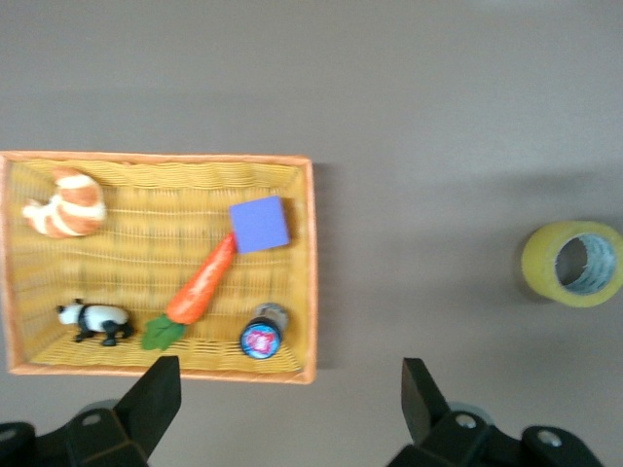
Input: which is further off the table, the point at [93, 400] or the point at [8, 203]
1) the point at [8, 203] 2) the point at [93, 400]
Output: 1)
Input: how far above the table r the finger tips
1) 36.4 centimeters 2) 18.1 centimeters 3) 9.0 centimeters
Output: 1)
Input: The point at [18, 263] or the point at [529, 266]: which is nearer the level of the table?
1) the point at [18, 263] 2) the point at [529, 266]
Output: 2)
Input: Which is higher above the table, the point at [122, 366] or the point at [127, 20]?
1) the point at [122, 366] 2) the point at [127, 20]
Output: 1)
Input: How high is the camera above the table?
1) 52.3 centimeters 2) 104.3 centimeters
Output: 1)
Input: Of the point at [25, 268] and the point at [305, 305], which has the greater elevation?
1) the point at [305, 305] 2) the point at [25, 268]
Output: 1)
